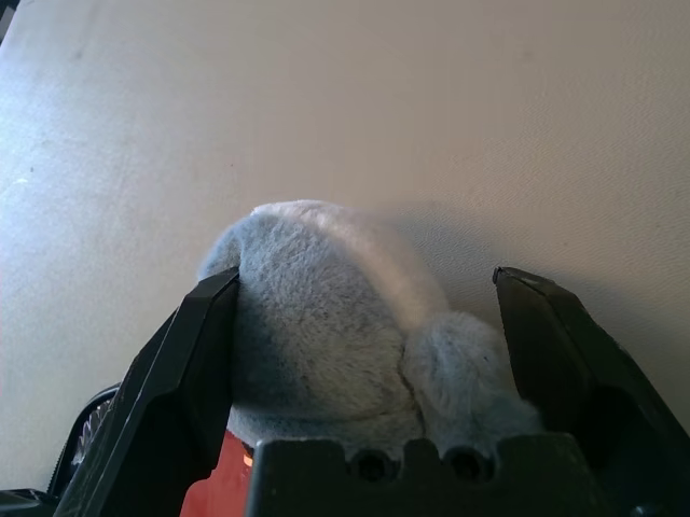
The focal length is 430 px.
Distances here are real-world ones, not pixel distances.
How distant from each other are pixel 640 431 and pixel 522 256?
0.057m

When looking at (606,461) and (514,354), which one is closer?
(606,461)

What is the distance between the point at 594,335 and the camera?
0.274ft

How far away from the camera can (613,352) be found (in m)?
0.079

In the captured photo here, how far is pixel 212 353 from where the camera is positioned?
0.093 m

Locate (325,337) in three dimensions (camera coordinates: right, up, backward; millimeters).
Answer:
(-3, -19, -100)

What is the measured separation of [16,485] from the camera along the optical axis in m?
0.237

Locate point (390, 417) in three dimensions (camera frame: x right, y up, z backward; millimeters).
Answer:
(11, -35, -93)

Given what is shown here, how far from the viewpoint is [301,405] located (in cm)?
9.8

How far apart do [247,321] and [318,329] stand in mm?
20

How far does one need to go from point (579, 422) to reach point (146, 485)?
0.251ft

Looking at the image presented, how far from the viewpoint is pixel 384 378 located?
0.096 metres

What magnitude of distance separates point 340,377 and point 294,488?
0.041 meters

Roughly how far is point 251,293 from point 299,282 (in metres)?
0.014

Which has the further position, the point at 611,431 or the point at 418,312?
the point at 418,312

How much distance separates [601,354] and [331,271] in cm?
6.0

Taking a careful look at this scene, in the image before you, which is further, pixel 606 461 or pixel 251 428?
pixel 251 428

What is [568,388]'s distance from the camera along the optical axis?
0.080 m

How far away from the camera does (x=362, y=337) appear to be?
0.324 feet

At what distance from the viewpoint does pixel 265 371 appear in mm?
103

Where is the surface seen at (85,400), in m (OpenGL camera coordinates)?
(-0.135, -0.076, -0.225)
